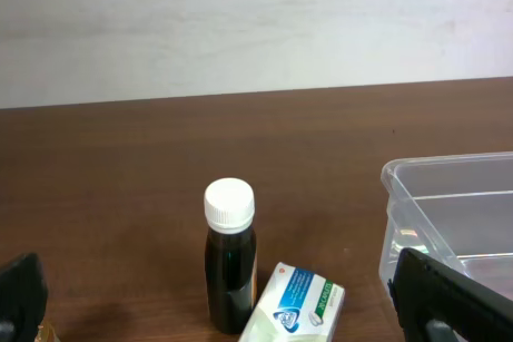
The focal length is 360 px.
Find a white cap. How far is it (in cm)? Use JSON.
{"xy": [229, 193], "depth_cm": 21.5}
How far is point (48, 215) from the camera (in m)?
0.376
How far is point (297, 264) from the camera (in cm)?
30.6
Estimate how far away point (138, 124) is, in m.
0.548
